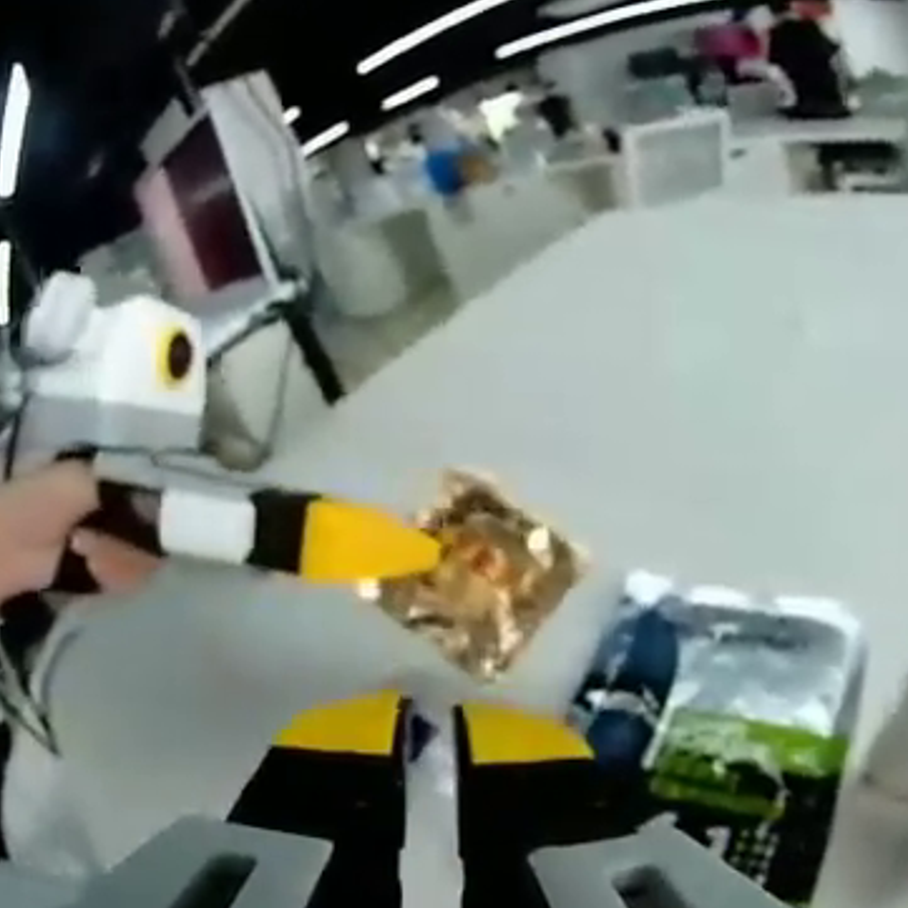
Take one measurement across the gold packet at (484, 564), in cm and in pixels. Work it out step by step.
Real size ≈ 5.7 cm
Opposite edges: (431, 637), (523, 511)
Apparent size = sqrt((523 - 431)^2 + (637 - 511)^2) = 156 px
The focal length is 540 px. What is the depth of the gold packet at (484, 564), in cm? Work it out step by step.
Depth = focal length * real size / apparent size = 540 * 5.7 / 156 = 19.7 cm
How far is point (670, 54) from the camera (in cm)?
278.8
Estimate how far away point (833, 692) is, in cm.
14.5
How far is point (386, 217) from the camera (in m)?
3.311
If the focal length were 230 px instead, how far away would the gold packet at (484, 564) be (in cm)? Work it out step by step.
Depth = focal length * real size / apparent size = 230 * 5.7 / 156 = 8.4 cm
